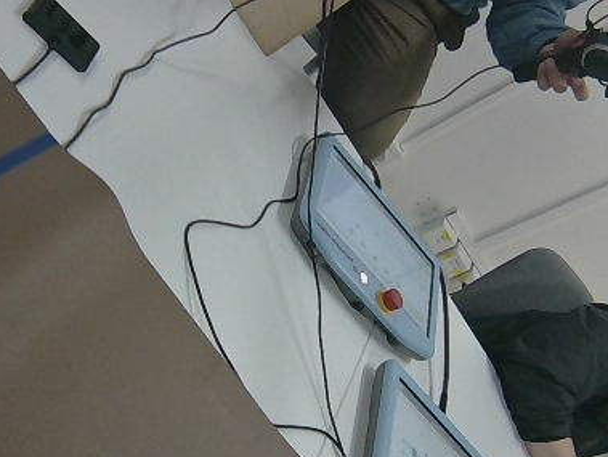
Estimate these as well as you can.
(1) Find how much deeper the spot at pixel (x=331, y=348) is than the spot at pixel (x=119, y=408) in this image.
Solution: 435 mm
(2) how far away is the spot at pixel (x=464, y=342) from the camera in this shot
Solution: 1215 mm
(3) Checking: how far is the spot at pixel (x=332, y=137) from my camera right now?
Solution: 1060 mm
